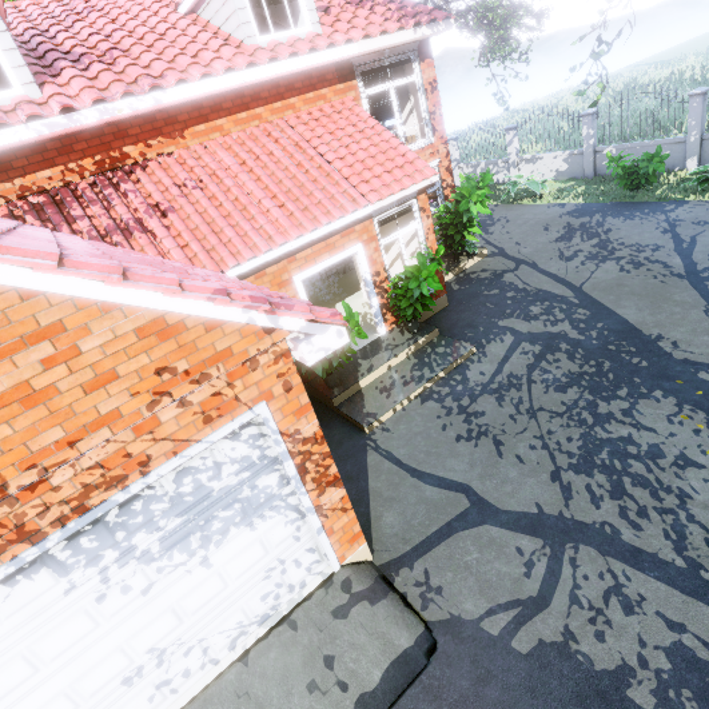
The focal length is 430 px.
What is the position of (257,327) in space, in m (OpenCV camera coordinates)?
(-0.90, -0.26, 3.86)

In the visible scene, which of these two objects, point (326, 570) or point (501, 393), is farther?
point (501, 393)

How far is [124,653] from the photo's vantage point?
4090 millimetres

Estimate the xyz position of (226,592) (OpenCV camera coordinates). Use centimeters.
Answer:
(-135, 246, 459)

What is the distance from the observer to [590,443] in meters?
6.32

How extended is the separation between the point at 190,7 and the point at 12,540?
447 inches

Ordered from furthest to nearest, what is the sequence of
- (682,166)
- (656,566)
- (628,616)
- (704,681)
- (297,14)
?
(682,166)
(297,14)
(656,566)
(628,616)
(704,681)

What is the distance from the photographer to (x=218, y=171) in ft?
26.8

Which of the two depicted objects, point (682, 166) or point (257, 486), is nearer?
point (257, 486)

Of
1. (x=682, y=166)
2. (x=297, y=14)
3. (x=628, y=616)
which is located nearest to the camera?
(x=628, y=616)

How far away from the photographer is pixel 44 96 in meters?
6.76

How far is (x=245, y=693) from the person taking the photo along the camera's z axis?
453 centimetres

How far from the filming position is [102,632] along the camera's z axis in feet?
12.8

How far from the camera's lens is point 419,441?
23.9ft

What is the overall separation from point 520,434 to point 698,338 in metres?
3.74

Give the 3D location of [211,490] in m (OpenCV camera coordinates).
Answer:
(-1.39, 1.30, 4.16)

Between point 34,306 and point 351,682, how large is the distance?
14.9 feet

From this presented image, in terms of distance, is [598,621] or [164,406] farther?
[598,621]

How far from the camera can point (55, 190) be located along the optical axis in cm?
729

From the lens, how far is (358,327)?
7.86m

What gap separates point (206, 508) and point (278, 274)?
4.92m

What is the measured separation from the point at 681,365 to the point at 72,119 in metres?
10.8

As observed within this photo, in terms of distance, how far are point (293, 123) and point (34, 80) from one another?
15.8ft
